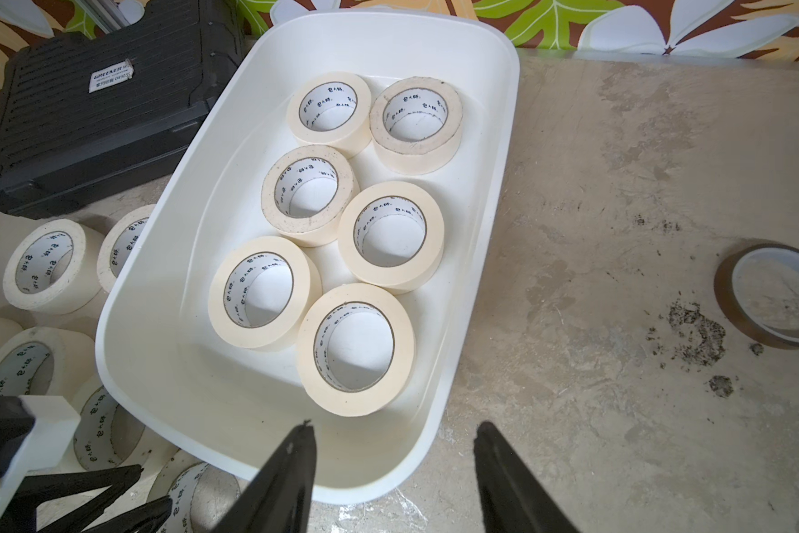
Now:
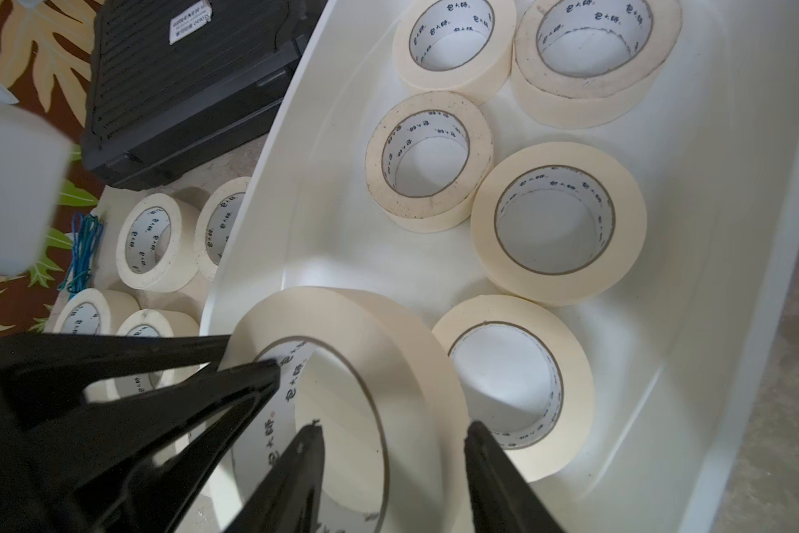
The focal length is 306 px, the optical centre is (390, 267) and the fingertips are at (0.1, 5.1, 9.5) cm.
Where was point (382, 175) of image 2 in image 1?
[274, 202]
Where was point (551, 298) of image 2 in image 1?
[388, 282]
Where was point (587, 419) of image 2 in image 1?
[409, 363]
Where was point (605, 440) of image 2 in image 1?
[425, 381]
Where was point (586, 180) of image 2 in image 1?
[412, 206]
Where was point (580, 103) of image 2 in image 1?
[408, 157]
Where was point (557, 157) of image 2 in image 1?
[394, 190]
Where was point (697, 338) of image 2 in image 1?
[459, 294]
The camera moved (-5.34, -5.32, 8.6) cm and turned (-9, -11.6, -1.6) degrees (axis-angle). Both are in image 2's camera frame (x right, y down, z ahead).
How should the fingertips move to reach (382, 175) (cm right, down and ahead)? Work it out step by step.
In image 1: (274, 202)
Lens distortion: small
Corrected for the turn = (274, 202) rotated by (9, 11.6, 1.6) degrees = (340, 152)
Parallax in x = 340 - 382 = -42 px
Pixels from centre = 340 - 390 = -50 px
Depth = (focal length * move right - pixels from centre * move ahead) / parallax = (306 * (-5.34) - (-50) * 8.6) / (-42) = (-1634.04 - (-430)) / (-42) = -1204.04 / (-42) = 28.7 cm
Right of the camera ≈ -0.7 cm
Down from the camera ≈ -8.0 cm
Offset = (right, down, depth) - fingertips = (-0.7, -8.0, 28.7) - (0.1, 5.1, 9.5) = (-0.8, -13.1, 19.2) cm
Between the fingers? no
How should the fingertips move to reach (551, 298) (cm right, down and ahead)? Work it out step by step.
In image 1: (388, 282)
Lens distortion: small
Corrected for the turn = (388, 282) rotated by (9, 11.6, 1.6) degrees = (451, 234)
Parallax in x = 451 - 551 = -100 px
Pixels from centre = 451 - 390 = 61 px
Depth = (focal length * move right - pixels from centre * move ahead) / parallax = (306 * (-5.34) - 61 * 8.6) / (-100) = (-1634.04 - 524.6) / (-100) = -2158.64 / (-100) = 21.6 cm
Right of the camera = (x - centre x) * depth / focal length = (551 - 390) * 21.6 / 306 = 11.4 cm
Down from the camera = (y - centre y) * depth / focal length = (298 - 267) * 21.6 / 306 = 2.2 cm
Offset = (right, down, depth) - fingertips = (11.4, 2.2, 21.6) - (0.1, 5.1, 9.5) = (11.3, -2.9, 12.1) cm
Between the fingers? no
